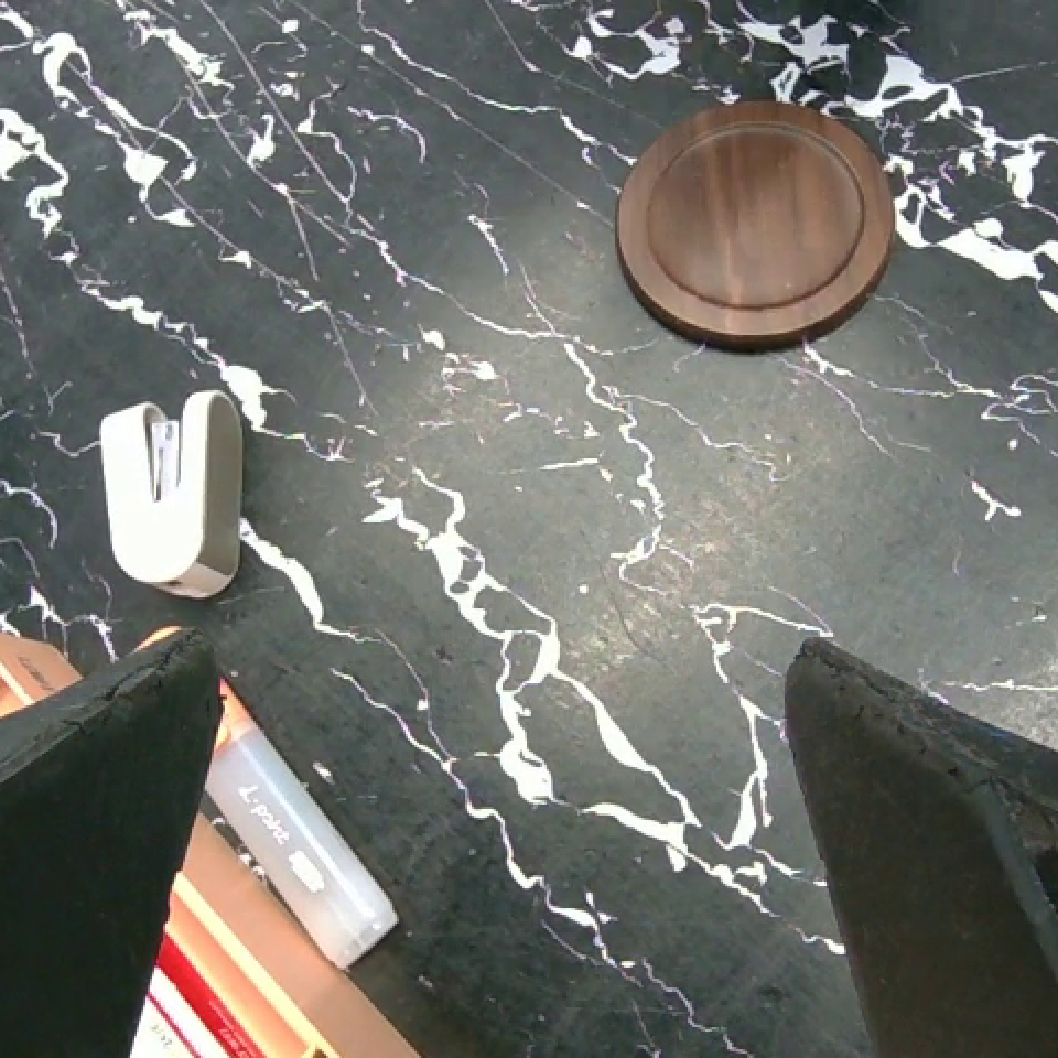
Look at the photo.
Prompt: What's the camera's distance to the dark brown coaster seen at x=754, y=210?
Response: About 31 cm.

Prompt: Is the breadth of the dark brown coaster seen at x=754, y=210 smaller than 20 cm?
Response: Yep.

